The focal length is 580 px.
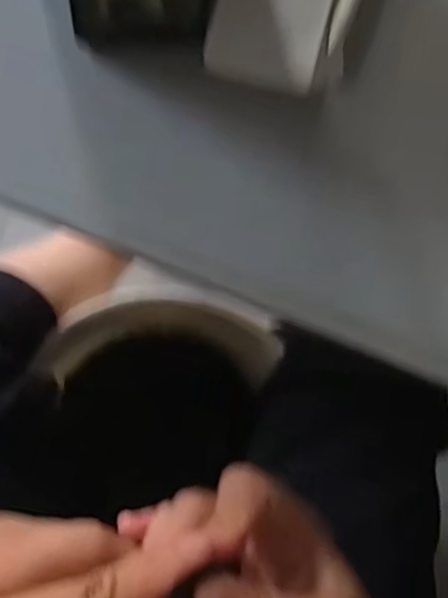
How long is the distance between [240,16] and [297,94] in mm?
59

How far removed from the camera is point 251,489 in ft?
0.74

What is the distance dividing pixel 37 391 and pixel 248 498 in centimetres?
27.4

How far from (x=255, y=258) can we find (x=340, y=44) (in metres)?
0.15

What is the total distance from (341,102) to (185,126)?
98 millimetres

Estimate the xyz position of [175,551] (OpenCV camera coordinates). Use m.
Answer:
(-0.017, 0.084, 0.196)

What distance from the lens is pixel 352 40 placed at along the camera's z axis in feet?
1.22

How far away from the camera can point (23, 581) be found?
0.583 feet

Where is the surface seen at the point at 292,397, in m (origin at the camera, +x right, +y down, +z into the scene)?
(0.053, 0.080, 0.492)

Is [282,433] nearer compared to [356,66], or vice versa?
[356,66]

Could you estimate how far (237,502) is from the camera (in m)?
0.22

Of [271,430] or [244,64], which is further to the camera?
[271,430]

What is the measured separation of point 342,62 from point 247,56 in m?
0.06

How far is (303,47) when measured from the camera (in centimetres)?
36.2

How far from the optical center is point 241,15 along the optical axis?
0.35m

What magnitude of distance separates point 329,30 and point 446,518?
35.32 inches

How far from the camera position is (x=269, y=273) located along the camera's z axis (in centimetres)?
34.4

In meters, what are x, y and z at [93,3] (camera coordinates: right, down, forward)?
(-0.075, -0.169, 0.317)

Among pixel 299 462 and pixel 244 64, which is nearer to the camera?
pixel 244 64

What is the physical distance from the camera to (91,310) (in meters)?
0.53

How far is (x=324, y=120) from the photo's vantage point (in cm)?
36.4
